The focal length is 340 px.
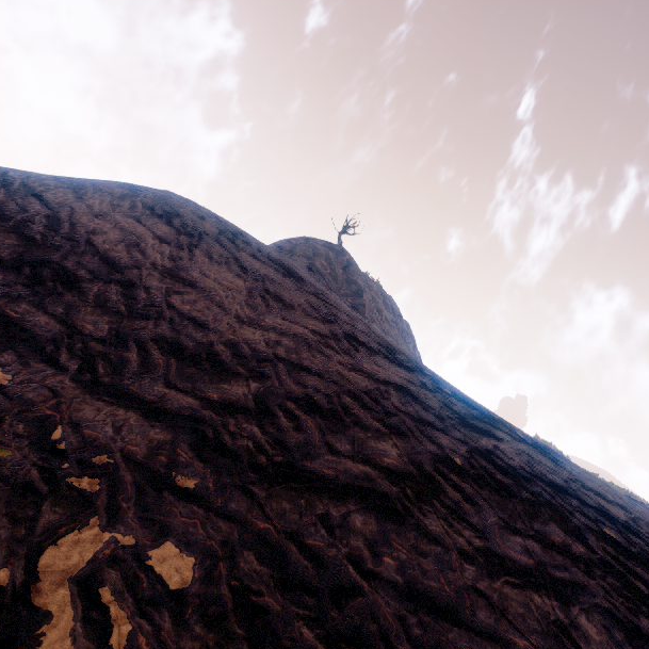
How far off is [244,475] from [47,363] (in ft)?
11.6

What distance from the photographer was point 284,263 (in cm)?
1565

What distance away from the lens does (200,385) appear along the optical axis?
20.5 feet

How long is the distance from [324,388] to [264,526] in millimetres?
3690

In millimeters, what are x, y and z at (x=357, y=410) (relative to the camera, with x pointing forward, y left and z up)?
(7004, -691, -1787)

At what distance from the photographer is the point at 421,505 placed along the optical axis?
16.6 feet

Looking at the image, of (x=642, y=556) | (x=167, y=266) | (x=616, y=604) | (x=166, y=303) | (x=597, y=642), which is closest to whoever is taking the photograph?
(x=597, y=642)

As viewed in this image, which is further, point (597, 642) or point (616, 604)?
point (616, 604)

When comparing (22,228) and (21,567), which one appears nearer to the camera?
(21,567)

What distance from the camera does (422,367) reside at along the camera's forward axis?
1200cm

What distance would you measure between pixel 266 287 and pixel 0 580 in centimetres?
971

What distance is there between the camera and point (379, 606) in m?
3.42

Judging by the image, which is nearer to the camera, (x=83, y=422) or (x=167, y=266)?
(x=83, y=422)

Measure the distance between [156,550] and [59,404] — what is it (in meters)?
2.59

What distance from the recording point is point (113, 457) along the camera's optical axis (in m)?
4.03

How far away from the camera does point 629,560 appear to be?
5648 millimetres

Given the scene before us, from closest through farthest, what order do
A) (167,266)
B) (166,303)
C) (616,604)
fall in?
(616,604) < (166,303) < (167,266)

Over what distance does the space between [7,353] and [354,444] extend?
5513mm

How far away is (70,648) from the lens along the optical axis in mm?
2245

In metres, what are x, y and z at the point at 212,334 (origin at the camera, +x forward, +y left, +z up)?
(8.03, 2.61, -0.23)

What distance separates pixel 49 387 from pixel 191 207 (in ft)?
40.1

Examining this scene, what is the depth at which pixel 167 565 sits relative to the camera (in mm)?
3059

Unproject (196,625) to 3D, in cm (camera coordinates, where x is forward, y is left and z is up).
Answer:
(270, 102, -240)
